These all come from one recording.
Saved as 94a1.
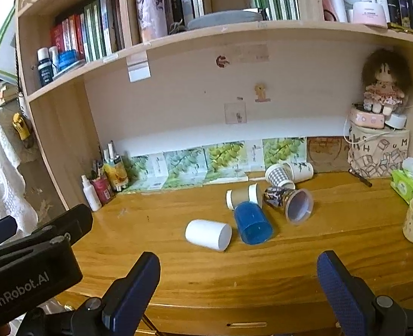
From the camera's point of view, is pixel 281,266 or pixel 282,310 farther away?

pixel 281,266

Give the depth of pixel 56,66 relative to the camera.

56.7 cm

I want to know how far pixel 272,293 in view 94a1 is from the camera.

37.0 cm

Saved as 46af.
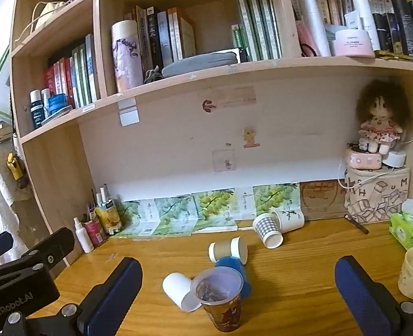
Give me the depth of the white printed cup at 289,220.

61.9 cm

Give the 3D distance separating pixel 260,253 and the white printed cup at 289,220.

12.7 cm

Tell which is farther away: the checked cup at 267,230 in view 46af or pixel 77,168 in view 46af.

pixel 77,168 in view 46af

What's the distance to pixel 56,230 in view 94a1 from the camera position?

11.3 cm

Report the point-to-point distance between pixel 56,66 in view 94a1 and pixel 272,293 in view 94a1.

82.7 cm

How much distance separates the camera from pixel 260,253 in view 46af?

58.0 cm

